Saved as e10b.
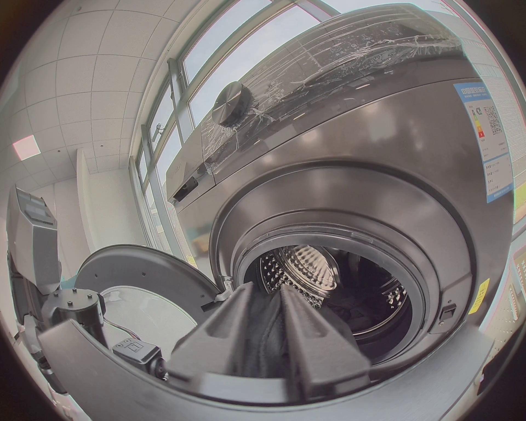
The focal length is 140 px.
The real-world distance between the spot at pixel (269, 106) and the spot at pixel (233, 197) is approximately 4.9 in.
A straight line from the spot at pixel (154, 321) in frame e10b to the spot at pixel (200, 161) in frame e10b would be 12.3 in long.
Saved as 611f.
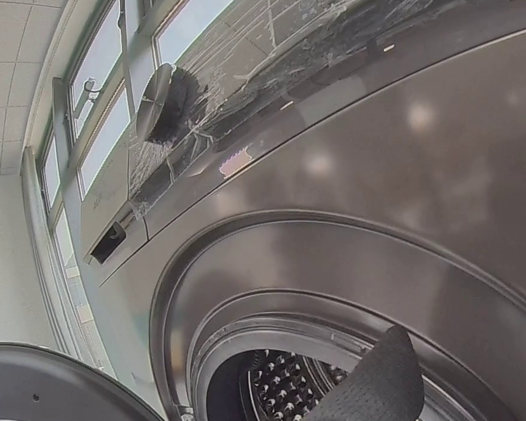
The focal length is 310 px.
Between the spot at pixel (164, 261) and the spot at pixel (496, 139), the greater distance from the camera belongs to the spot at pixel (164, 261).
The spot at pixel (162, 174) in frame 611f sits 9.6 in from the camera.
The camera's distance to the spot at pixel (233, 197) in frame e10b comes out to 7.8 in.
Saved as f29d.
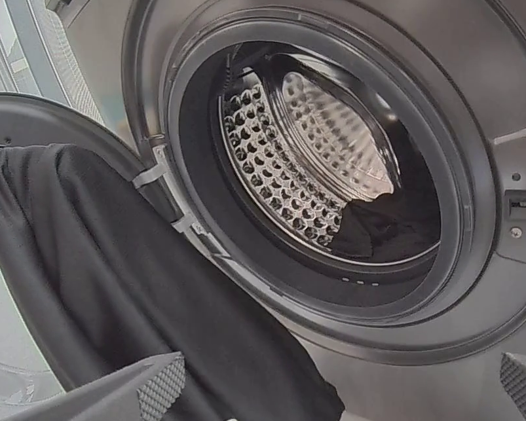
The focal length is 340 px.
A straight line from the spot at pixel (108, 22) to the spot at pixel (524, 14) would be 14.5 in long.
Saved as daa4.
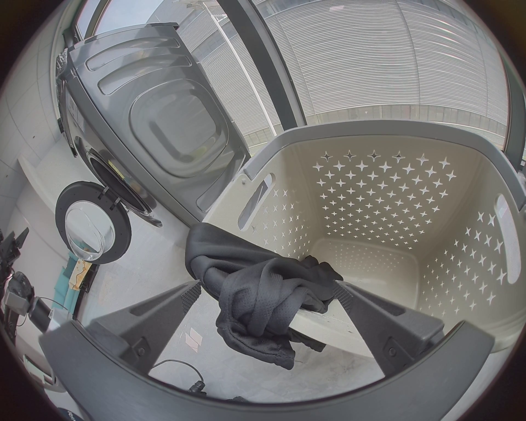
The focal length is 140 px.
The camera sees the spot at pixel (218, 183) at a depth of 16.6 in.
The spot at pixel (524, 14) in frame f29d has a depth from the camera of 4.5 in.
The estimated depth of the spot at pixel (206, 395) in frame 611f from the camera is 10.6 in.
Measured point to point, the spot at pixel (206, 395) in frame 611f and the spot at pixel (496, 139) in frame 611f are 12.0 in apart.
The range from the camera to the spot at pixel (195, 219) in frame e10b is 10.9 in.
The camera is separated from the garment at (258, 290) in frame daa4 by 3.4 in.
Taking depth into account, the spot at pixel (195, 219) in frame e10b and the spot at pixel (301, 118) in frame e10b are 10.2 in apart.
